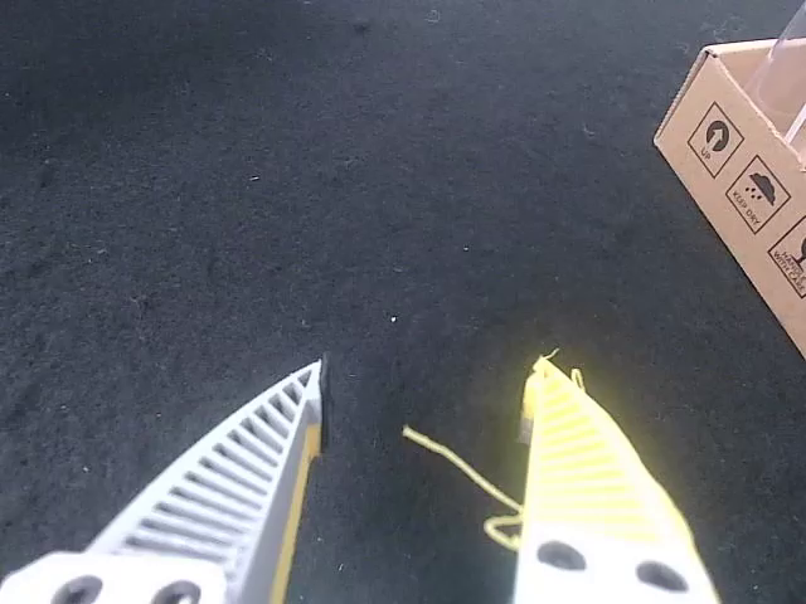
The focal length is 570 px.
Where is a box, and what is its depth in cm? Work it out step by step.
Location: (743, 189)
Endpoints: (704, 50), (765, 301)
Apparent size = sqrt((765 - 704)^2 + (301 - 50)^2) = 258 px
True size ≈ 11.0 cm
Depth = focal length * true size / apparent size = 570 * 11.0 / 258 = 24.3 cm
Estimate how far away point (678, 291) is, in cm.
24.5
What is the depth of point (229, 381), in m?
0.210
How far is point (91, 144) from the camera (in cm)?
28.2
